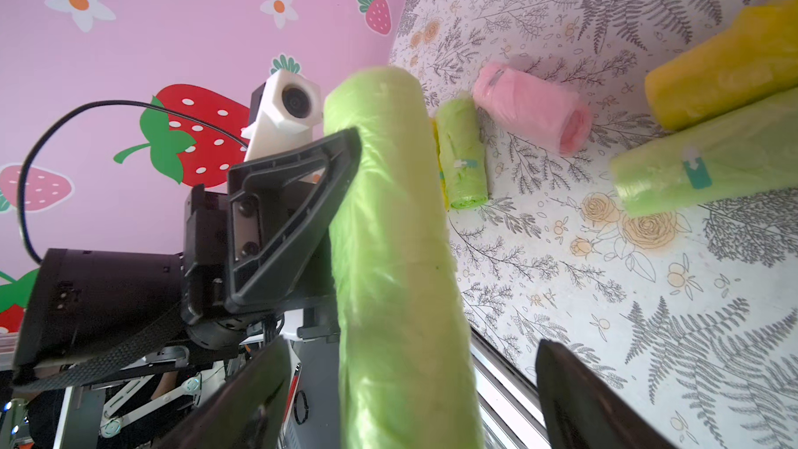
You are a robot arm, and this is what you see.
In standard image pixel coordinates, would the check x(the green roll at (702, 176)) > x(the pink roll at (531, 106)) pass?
yes
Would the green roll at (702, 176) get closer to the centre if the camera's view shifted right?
yes
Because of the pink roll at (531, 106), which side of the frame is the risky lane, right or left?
right
